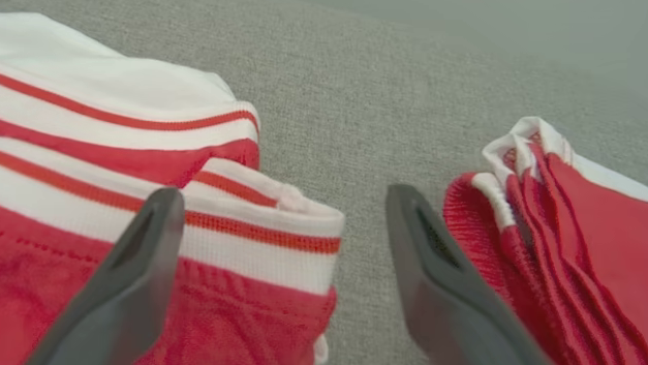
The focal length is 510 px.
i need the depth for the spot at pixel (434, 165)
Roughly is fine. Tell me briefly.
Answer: 0.25 m.
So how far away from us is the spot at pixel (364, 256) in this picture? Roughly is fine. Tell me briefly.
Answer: Around 0.20 m.
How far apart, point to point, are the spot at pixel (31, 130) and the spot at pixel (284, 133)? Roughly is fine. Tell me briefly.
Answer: About 0.11 m.
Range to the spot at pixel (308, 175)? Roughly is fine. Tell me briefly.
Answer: Maybe 0.22 m.
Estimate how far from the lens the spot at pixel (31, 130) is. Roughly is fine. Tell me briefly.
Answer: Its depth is about 0.15 m.
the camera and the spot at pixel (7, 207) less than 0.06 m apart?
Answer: no
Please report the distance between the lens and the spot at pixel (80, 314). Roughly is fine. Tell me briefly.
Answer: Its depth is about 0.07 m.
